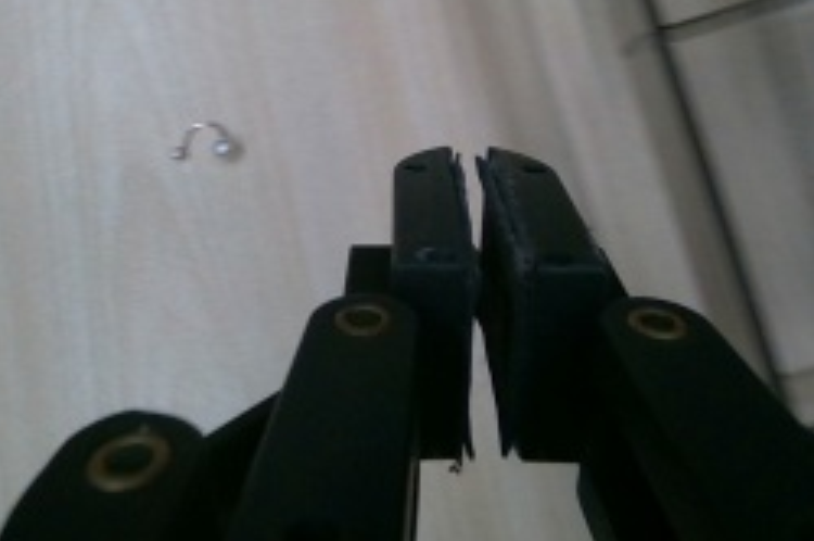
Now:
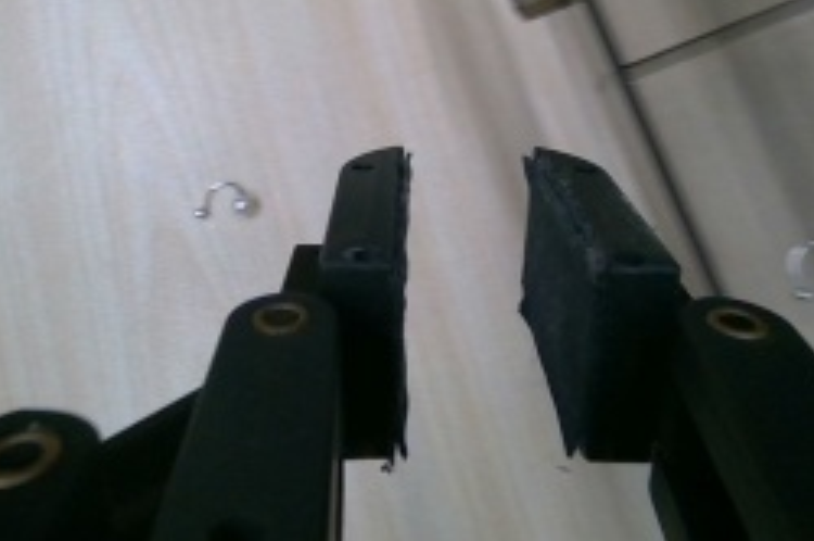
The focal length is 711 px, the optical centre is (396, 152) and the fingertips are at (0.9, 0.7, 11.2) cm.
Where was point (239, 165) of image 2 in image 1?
[223, 105]
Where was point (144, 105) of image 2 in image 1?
[123, 31]
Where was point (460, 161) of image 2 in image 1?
[464, 120]
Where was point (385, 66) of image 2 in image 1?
[390, 10]
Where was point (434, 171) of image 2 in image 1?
[436, 129]
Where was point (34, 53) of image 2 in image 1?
out of view
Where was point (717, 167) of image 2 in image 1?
[742, 149]
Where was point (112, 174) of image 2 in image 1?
[83, 103]
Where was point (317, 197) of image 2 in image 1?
[308, 147]
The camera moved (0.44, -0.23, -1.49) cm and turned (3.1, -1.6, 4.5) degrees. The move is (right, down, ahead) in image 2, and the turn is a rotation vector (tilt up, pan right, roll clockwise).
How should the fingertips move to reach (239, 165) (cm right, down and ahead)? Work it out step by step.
Same point in image 1: (223, 105)
Lens distortion: small
With the camera's turn undone = (223, 105) rotated by (-3.1, 1.6, -4.5) degrees = (243, 156)
Disparity in y = 156 - 165 = -9 px, too small to triangulate
Depth by eye ≈ 19.2 cm
Right of the camera = (x - centre x) * depth / focal length = (239 - 396) * 19.2 / 711 = -4.2 cm
Down from the camera = (y - centre y) * depth / focal length = (165 - 152) * 19.2 / 711 = 0.4 cm
From the fingertips = (right, down, depth) - fingertips = (-4.2, 0.4, 19.2) - (0.9, 0.7, 11.2) = (-5.1, -0.3, 8.0) cm
If I closed now, would that point be between the fingertips? no
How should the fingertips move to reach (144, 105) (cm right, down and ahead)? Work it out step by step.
Same point in image 1: (123, 31)
Lens distortion: small
With the camera's turn undone = (123, 31) rotated by (-3.1, 1.6, -4.5) degrees = (140, 92)
Disparity in y = 92 - 105 = -13 px
Pixels from centre = 92 - 152 = -60 px
Depth = (focal length * move down - pixels from centre * move ahead) / disparity = (711 * (-0.23) - (-60) * (-1.49)) / (-13) = (-163.53 - 89.4) / (-13) = -252.93 / (-13) = 19.5 cm
Right of the camera = (x - centre x) * depth / focal length = (144 - 396) * 19.5 / 711 = -6.9 cm
Down from the camera = (y - centre y) * depth / focal length = (105 - 152) * 19.5 / 711 = -1.3 cm
From the fingertips = (right, down, depth) - fingertips = (-6.9, -1.3, 19.5) - (0.9, 0.7, 11.2) = (-7.8, -2.0, 8.3) cm
If I closed now, would that point be between the fingertips? no
